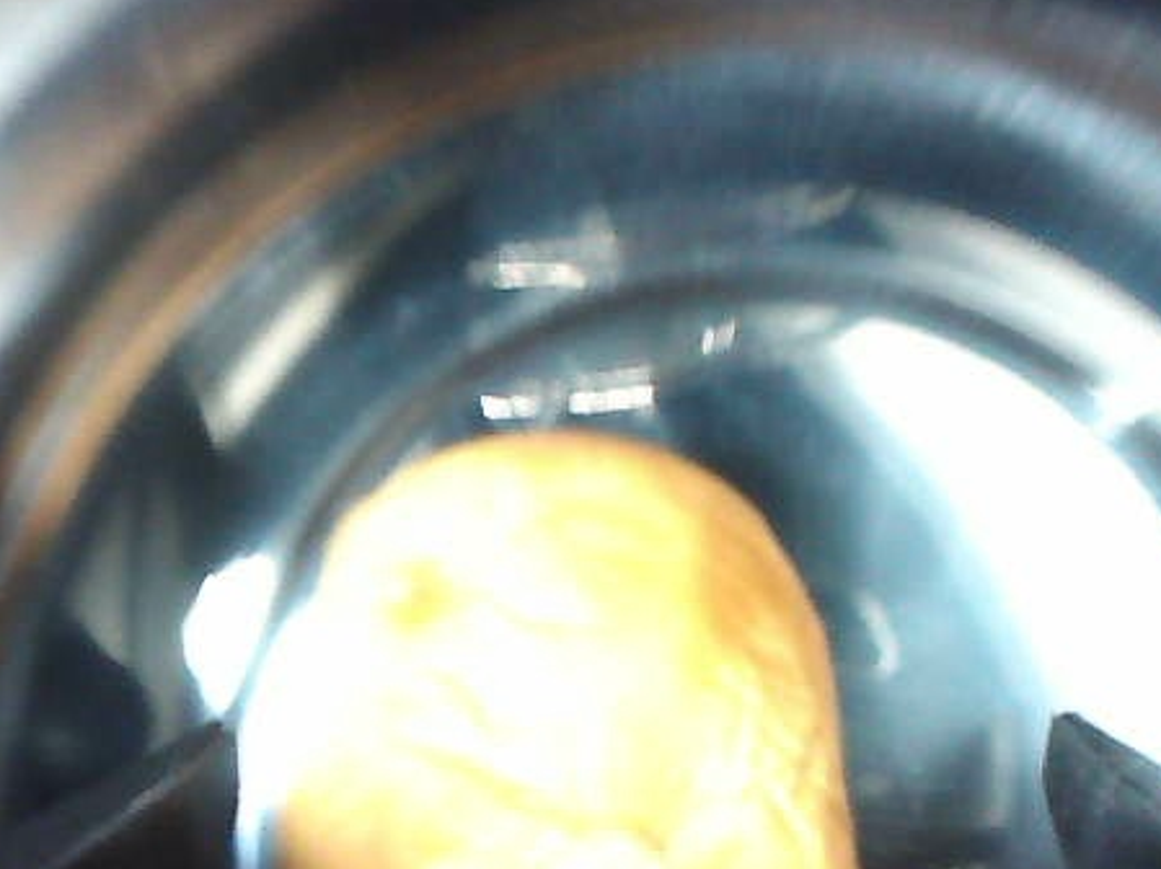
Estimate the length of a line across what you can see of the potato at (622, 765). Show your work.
Physical span: about 4.2 cm
Endpoints: (303, 765), (841, 765)
Span in the image = 841 - 303 = 538 px
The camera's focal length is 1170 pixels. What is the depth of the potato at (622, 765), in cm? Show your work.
Depth = focal length * physical span / span in the image = 1170 * 4.2 / 538 = 9.1 cm
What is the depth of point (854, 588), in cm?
15.9
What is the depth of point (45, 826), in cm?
9.6
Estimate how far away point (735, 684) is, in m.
0.091
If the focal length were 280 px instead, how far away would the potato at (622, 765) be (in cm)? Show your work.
Depth = focal length * physical span / span in the image = 280 * 4.2 / 538 = 2.2 cm
